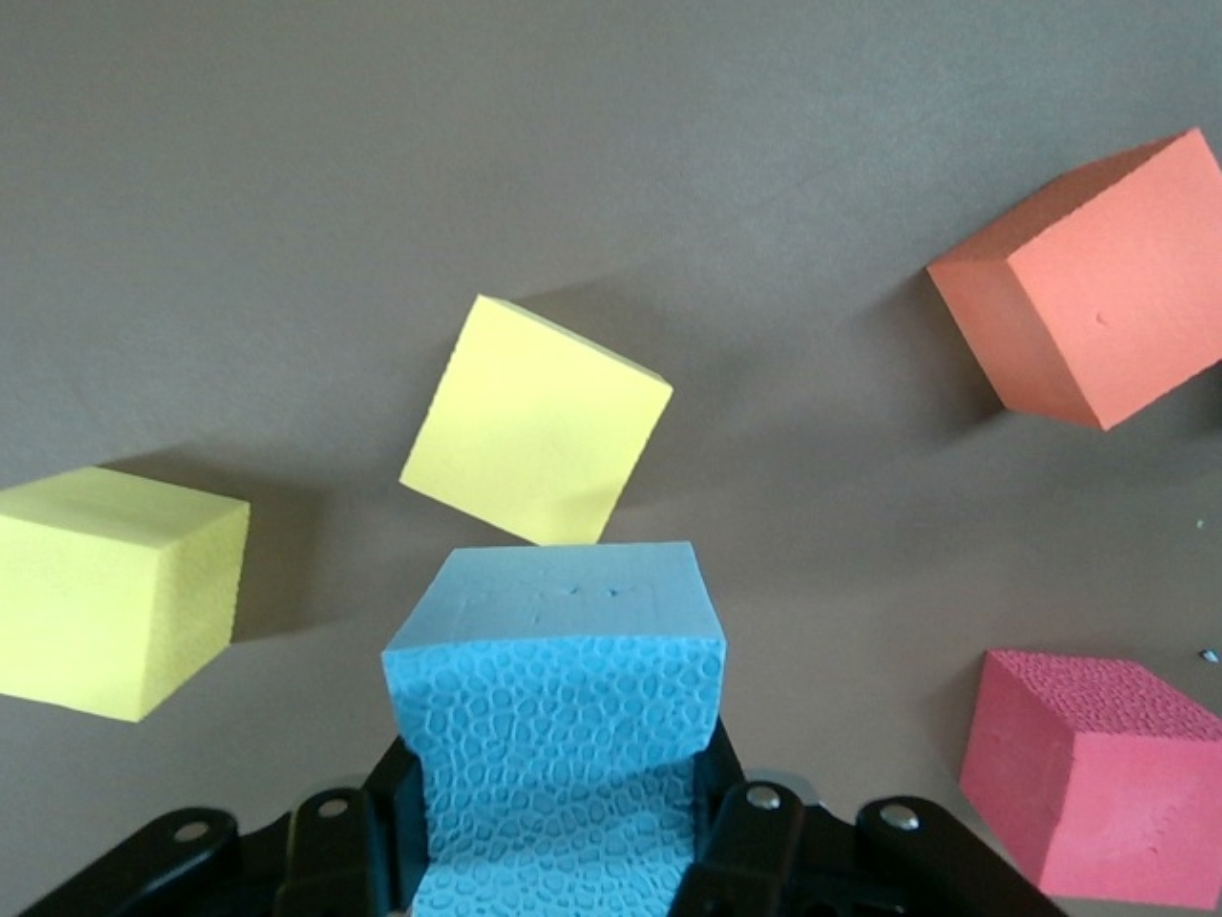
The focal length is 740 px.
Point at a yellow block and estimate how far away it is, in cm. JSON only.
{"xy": [541, 421], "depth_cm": 21.4}
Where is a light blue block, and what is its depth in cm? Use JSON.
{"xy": [554, 673], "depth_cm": 12.6}
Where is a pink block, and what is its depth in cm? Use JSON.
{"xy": [1093, 768], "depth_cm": 23.5}
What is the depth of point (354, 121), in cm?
25.5
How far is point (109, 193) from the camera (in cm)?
26.0
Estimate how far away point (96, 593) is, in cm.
22.4
